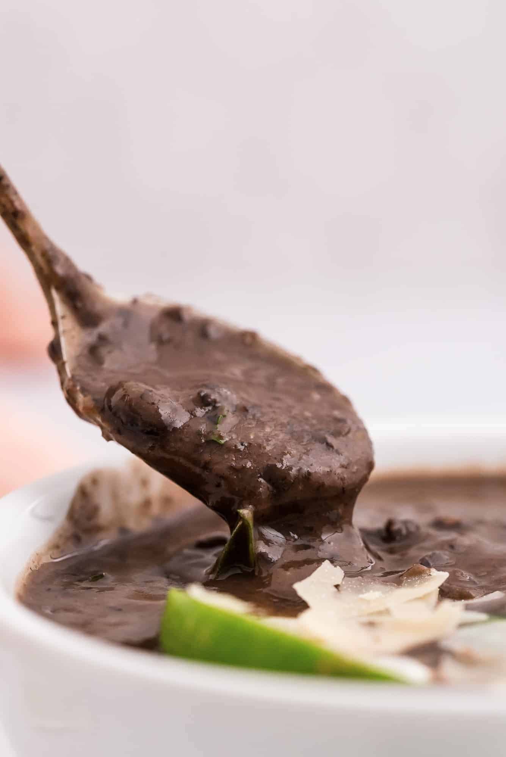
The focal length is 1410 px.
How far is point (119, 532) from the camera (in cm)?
32.7
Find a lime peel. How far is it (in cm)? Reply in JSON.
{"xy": [260, 643], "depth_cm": 22.0}
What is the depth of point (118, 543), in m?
0.321
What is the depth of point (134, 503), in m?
0.336
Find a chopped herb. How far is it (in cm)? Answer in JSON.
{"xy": [238, 547], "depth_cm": 27.8}
